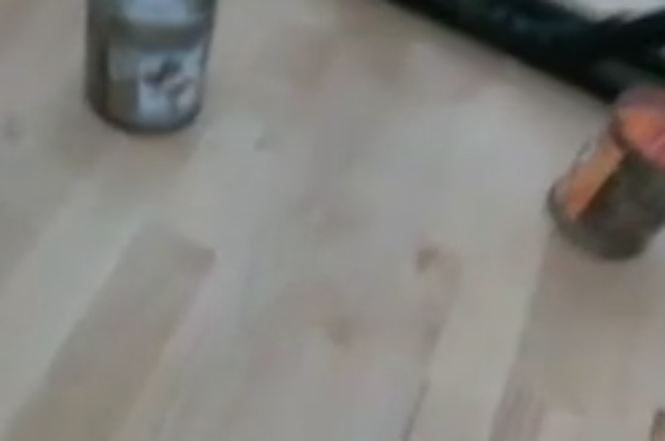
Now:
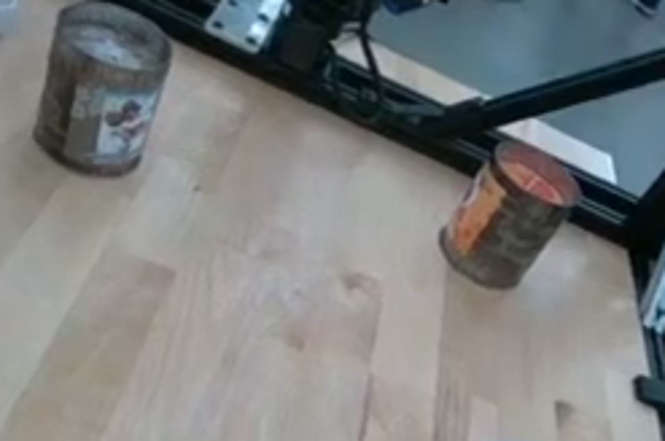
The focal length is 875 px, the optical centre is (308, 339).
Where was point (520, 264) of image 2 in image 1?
[643, 235]
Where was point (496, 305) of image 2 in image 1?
[606, 283]
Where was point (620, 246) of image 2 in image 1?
out of view
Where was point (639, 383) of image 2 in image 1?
out of view
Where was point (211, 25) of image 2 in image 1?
out of view
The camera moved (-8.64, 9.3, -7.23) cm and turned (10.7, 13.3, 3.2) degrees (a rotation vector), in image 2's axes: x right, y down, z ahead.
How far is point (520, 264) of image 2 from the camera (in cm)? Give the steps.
In image 1: (643, 235)
Lens distortion: small
Corrected for the turn = (643, 235) rotated by (-10.7, -13.3, -3.2) degrees = (422, 389)
Shift in y = 389 - 264 = 125 px
Pixels from centre = 389 - 339 = 50 px
Depth = (focal length × move down - pixels from centre × move ahead) / shift = (875 × 9.3 - 50 × (-7.23)) / 125 = (8137.5 - (-361.5)) / 125 = 8499 / 125 = 68.0 cm
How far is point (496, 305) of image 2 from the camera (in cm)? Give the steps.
In image 1: (606, 283)
Lens distortion: small
Corrected for the turn = (606, 283) rotated by (-10.7, -13.3, -3.2) degrees = (394, 436)
Shift in y = 436 - 305 = 131 px
Pixels from centre = 436 - 339 = 97 px
Depth = (focal length × move down - pixels from centre × move ahead) / shift = (875 × 9.3 - 97 × (-7.23)) / 131 = (8137.5 - (-701.31)) / 131 = 8838.81 / 131 = 67.5 cm
